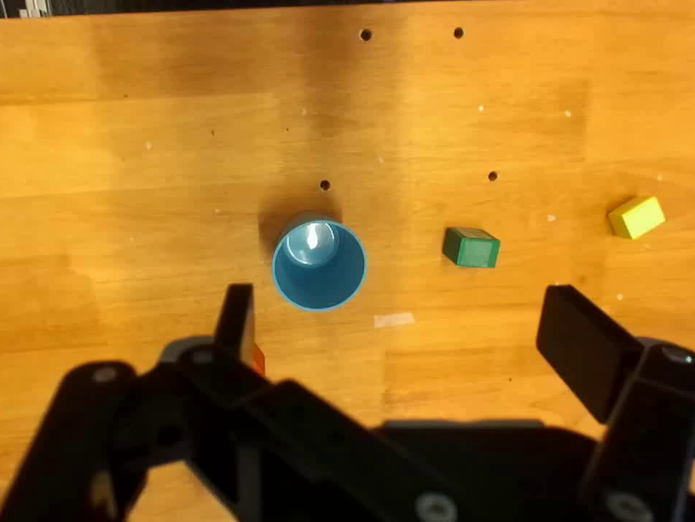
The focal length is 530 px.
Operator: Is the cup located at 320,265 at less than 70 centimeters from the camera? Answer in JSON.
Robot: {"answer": true}
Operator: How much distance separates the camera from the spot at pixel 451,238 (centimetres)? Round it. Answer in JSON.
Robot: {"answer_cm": 53}
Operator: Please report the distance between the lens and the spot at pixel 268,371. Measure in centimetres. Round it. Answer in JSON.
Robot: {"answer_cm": 55}
